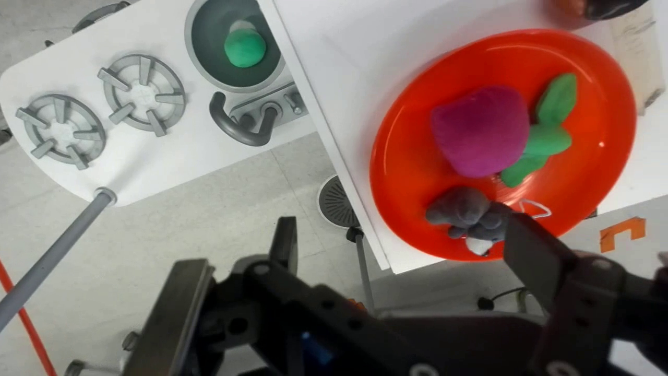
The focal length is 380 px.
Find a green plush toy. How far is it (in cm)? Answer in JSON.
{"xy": [550, 140], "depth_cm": 25.9}
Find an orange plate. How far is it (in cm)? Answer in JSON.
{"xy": [518, 59], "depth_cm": 25.8}
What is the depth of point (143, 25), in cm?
59.7
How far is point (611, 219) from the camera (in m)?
1.417
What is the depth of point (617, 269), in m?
0.113
